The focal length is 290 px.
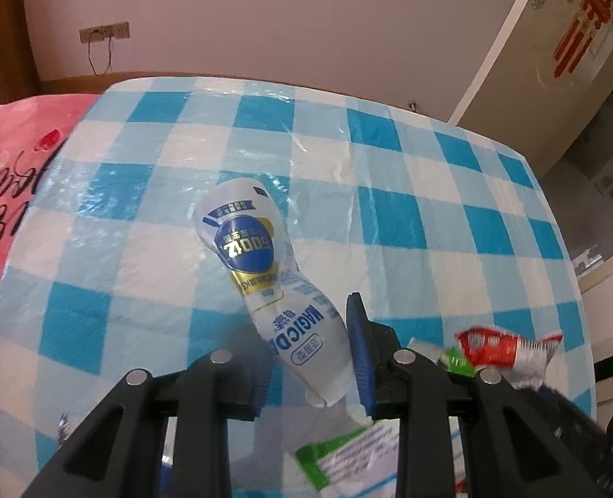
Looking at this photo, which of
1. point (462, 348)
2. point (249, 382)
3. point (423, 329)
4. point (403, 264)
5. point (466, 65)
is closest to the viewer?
point (249, 382)

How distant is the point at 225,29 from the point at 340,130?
3.810ft

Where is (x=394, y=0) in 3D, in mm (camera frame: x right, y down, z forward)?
(356, -1005, 800)

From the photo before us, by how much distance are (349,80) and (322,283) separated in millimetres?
1308

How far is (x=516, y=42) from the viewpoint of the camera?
557mm

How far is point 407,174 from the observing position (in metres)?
0.256

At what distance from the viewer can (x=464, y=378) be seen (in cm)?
7.2

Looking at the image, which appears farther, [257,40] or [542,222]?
[257,40]

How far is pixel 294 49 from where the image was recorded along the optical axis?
1059mm

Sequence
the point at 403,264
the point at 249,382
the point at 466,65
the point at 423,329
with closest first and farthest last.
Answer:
the point at 249,382, the point at 423,329, the point at 403,264, the point at 466,65

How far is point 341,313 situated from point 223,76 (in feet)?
4.595

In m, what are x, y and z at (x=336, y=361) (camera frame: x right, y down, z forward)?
(0.011, 0.042, 0.100)

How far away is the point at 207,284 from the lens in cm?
17.4

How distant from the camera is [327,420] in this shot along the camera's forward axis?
14.8 centimetres

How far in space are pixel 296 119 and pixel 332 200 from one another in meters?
0.102

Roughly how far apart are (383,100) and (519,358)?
1.426 meters

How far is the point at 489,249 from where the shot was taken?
23.4 centimetres

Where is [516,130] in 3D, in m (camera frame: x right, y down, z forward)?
(0.930, -0.512, 0.942)

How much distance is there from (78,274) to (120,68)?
1564 mm

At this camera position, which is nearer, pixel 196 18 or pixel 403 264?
pixel 403 264

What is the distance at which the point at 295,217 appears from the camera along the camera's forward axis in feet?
0.690

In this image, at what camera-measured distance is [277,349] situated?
9.0 centimetres

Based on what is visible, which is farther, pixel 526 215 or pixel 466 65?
pixel 466 65
